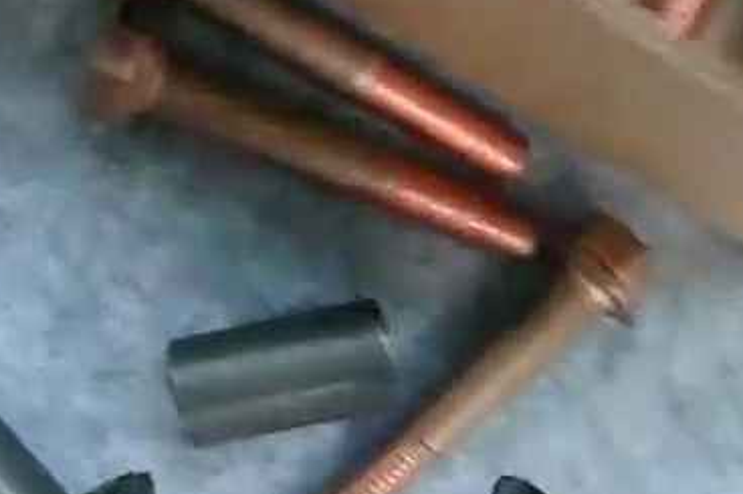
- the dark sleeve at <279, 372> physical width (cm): 1.7
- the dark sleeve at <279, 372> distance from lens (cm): 13.2
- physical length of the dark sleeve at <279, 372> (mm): 33
